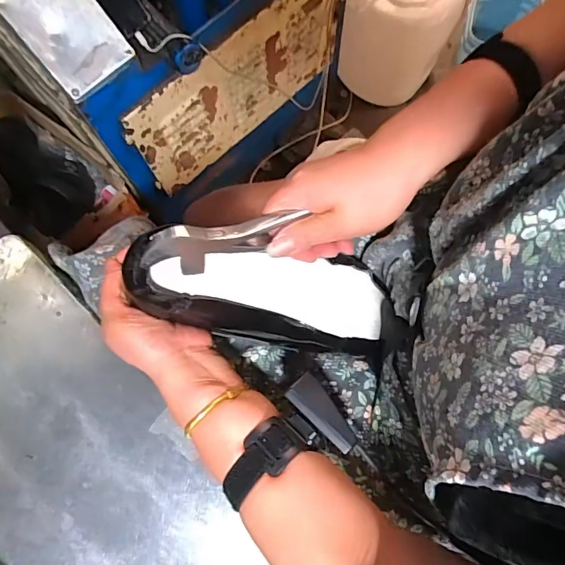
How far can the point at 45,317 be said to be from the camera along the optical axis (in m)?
0.512

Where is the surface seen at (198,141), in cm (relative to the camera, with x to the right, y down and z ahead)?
(-18.6, -31.3, 102.5)

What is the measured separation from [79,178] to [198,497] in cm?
83.0

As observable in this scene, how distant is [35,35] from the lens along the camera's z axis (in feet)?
2.297

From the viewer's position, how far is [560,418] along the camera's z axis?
16.9 centimetres

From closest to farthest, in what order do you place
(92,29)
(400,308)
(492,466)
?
(492,466) < (400,308) < (92,29)

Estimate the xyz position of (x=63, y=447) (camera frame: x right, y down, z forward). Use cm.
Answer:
(-23.4, 17.7, 47.6)

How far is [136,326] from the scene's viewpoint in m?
0.352

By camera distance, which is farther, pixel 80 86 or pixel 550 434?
pixel 80 86

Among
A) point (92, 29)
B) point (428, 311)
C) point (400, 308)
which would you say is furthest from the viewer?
point (92, 29)

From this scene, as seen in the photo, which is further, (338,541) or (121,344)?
(121,344)

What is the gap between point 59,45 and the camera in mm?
715

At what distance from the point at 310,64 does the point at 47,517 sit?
1082mm

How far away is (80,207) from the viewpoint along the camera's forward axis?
98.9 centimetres

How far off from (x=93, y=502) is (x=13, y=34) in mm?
670

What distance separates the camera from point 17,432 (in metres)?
0.479

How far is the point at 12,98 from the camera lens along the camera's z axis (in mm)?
1054

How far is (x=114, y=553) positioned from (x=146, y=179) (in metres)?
0.754

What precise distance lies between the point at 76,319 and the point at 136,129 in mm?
482

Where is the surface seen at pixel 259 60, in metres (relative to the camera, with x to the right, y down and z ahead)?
(-0.047, -0.465, 0.970)

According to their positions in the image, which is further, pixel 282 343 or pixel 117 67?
pixel 117 67

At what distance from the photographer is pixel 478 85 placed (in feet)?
1.054

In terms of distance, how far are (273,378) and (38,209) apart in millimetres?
719
